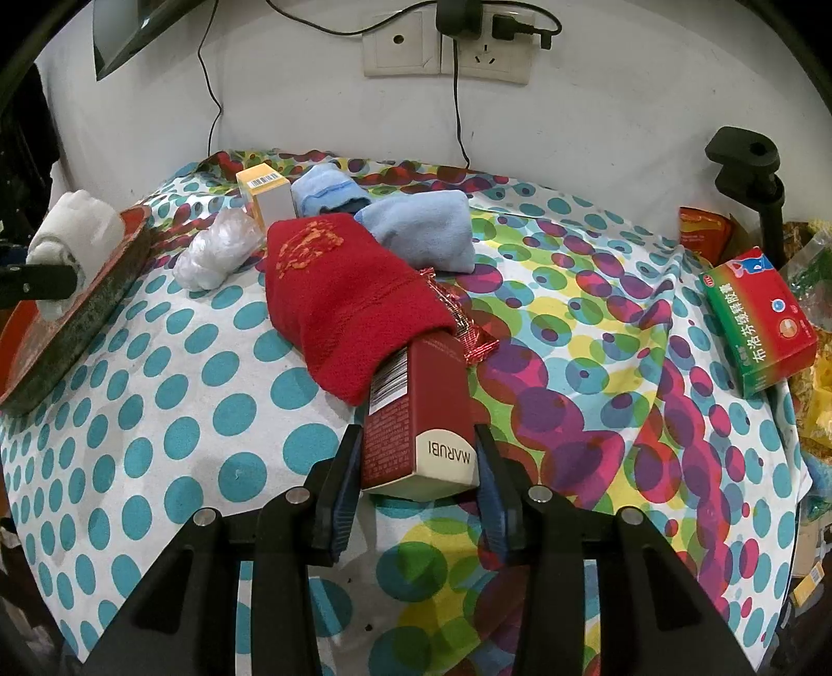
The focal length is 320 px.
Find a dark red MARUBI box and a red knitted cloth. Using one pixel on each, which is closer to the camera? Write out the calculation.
Dark red MARUBI box: at (416, 406), depth ≈ 9.6 cm
Red knitted cloth: at (338, 291), depth ≈ 11.8 cm
Comparison: 9.6 < 11.8
Closer: dark red MARUBI box
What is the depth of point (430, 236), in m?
0.174
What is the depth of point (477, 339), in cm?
15.1
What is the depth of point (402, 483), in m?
0.087
